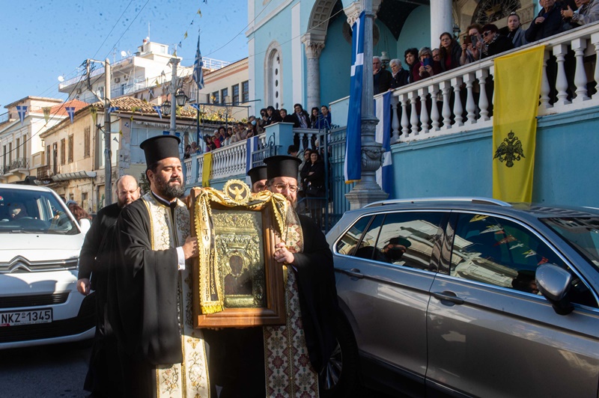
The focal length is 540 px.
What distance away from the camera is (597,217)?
133 inches

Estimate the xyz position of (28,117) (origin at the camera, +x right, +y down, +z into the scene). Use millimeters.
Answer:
(-23860, -7161, 47469)

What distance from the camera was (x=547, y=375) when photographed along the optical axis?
9.13ft

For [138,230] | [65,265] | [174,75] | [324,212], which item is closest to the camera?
[138,230]

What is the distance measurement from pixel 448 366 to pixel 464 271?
61 centimetres

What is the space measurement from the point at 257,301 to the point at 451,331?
1215mm

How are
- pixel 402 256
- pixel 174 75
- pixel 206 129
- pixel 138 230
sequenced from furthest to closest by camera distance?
pixel 206 129 > pixel 174 75 > pixel 402 256 > pixel 138 230

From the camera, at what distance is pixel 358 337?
4.13m

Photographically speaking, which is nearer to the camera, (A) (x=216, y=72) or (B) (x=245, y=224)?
(B) (x=245, y=224)

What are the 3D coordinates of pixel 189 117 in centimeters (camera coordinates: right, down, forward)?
(-658, -487, 3231)

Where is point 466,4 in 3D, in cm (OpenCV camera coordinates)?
(454, -530, 1469)

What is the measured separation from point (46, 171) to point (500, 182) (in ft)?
140

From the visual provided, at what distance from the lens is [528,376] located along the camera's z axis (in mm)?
2859

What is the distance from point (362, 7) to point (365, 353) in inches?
208

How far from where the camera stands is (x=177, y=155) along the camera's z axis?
132 inches

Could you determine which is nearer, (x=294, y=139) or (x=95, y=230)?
(x=95, y=230)

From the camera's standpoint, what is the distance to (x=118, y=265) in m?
3.01

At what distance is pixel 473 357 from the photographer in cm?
317

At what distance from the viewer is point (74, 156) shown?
38.8 m

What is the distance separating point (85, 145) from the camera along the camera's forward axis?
36.7 m

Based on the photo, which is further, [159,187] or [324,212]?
[324,212]

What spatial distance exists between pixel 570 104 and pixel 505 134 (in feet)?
3.06

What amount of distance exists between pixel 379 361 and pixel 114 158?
3361 cm
